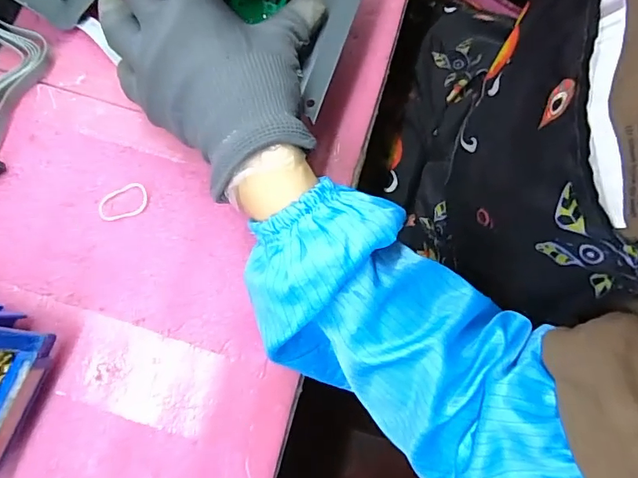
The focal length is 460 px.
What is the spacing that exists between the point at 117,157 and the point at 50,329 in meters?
0.125

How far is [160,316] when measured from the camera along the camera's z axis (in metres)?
0.311

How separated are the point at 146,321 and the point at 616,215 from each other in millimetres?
274

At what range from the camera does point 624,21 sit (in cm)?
20.7

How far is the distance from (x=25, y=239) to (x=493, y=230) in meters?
0.316

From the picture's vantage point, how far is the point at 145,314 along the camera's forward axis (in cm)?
30.9

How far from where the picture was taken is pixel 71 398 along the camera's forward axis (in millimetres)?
298

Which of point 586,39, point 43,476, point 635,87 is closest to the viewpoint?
point 635,87

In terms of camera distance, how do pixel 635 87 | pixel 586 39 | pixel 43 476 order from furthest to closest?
pixel 43 476, pixel 586 39, pixel 635 87

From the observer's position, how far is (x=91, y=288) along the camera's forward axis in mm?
309

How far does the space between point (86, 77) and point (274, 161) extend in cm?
20.5

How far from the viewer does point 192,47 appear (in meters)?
0.229

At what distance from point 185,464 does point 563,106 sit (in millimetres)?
301

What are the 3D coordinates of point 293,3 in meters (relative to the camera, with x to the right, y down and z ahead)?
(-0.016, -0.146, 0.275)

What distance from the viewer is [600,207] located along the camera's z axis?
21.7cm

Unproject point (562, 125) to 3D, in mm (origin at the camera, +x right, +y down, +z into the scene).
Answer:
(121, -57, 231)

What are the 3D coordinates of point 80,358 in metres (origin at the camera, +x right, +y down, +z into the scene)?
(-0.156, 0.077, 0.301)

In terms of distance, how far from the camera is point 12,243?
0.308 metres

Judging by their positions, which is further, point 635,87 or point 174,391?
point 174,391

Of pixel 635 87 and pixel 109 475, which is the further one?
pixel 109 475

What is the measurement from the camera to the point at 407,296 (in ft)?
0.821

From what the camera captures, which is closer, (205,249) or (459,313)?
(459,313)

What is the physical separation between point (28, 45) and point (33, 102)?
0.139 feet
